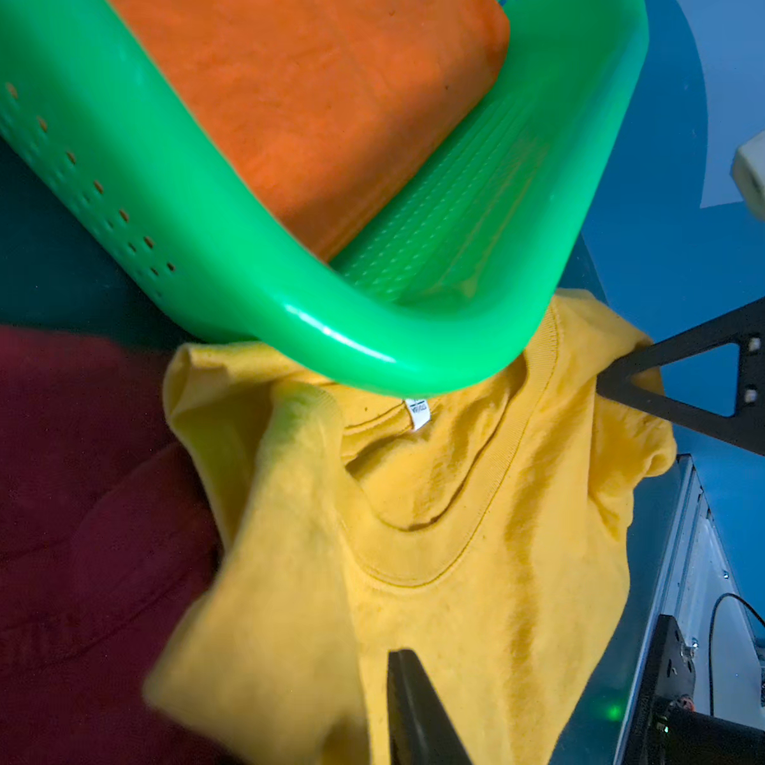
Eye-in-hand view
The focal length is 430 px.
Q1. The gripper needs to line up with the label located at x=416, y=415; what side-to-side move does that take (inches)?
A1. 1.1 inches to the right

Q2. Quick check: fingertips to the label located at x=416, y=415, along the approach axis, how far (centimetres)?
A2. 9.8 centimetres

